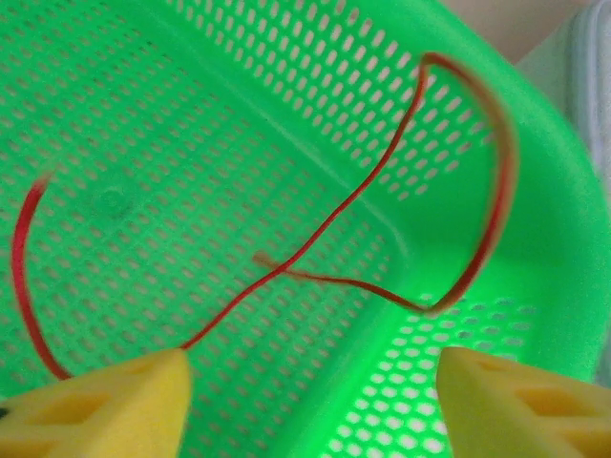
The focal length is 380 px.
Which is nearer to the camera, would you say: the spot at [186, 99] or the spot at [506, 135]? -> the spot at [506, 135]
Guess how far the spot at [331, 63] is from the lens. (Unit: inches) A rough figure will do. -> 7 inches
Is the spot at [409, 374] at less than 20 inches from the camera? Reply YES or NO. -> YES
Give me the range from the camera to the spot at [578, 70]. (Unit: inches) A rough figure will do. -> 7 inches
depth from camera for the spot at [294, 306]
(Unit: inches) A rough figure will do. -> 8 inches
